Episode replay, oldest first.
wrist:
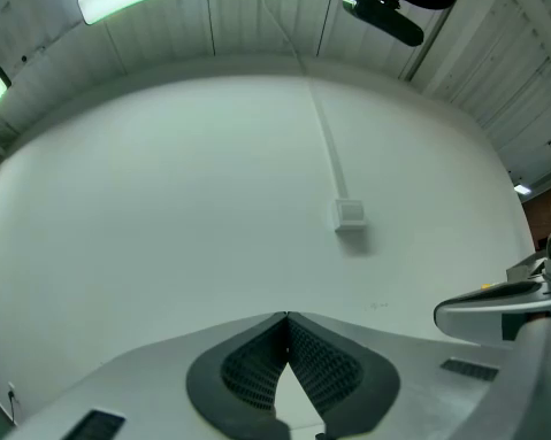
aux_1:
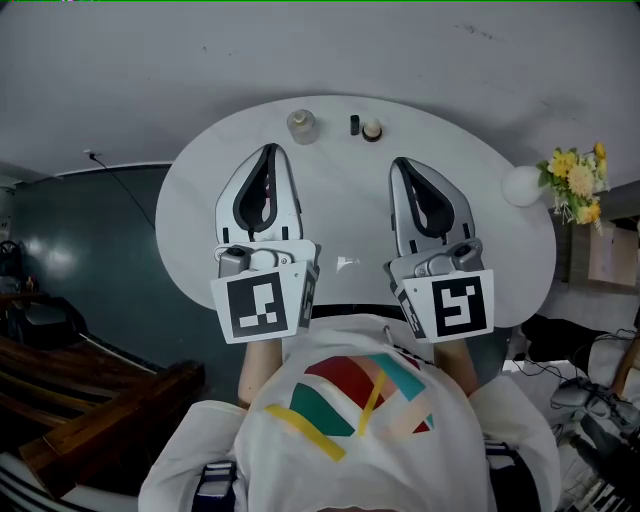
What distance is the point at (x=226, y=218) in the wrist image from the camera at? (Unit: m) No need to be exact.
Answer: 0.48
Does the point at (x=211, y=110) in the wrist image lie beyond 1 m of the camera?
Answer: no
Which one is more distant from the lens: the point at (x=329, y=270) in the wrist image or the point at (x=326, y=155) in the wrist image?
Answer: point at (x=326, y=155) in the wrist image
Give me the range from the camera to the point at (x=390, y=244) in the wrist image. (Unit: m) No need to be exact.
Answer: 0.48
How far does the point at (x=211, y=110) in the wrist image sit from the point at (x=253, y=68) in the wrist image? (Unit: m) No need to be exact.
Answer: 0.47
